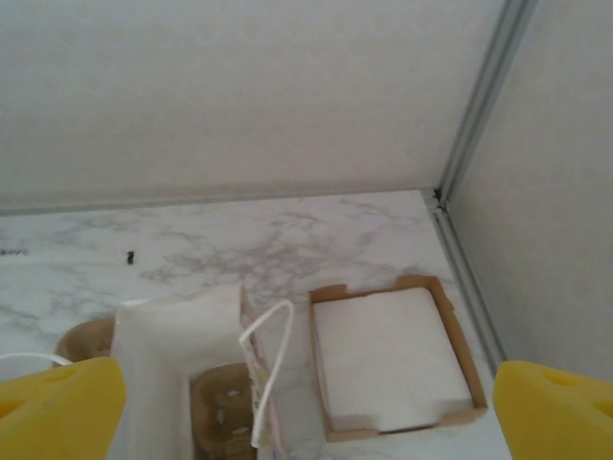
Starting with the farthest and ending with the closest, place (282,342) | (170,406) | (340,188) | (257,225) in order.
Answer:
(340,188), (257,225), (282,342), (170,406)

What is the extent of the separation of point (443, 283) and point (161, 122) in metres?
0.56

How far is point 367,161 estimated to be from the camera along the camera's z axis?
0.76 m

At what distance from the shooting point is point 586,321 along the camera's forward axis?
460 mm

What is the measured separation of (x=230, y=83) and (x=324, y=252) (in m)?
0.33

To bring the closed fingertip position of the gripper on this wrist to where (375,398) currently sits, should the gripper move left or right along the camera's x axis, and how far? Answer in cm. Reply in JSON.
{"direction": "right", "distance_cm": 9.6}

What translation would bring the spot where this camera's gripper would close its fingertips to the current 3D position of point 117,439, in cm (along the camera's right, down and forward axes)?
(-14.8, 12.5, 19.8)

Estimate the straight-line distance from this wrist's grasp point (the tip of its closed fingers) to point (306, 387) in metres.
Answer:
0.49

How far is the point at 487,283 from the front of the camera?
2.217 ft

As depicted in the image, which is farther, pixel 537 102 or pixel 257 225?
pixel 257 225

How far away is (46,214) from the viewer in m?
0.76

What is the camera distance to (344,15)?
0.53m

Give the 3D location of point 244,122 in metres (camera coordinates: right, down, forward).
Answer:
(-0.108, -0.194, 0.660)

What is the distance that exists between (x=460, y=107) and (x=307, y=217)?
0.34m

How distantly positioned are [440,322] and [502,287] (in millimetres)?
148

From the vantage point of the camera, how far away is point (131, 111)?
626 millimetres

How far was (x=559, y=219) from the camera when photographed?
497 millimetres

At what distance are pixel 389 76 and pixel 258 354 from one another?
1.610ft

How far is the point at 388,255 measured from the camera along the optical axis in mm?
691

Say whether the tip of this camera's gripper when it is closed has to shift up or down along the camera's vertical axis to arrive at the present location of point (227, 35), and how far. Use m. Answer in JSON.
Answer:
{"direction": "up", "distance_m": 0.321}

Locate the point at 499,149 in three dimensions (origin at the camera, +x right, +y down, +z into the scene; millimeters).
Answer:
(323, -139, 625)

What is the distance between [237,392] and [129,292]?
266 millimetres

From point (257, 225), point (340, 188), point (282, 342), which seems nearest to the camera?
point (282, 342)

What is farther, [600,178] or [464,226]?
[464,226]

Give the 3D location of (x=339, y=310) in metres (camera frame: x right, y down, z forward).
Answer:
(0.053, 0.124, 0.603)

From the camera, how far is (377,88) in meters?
0.63
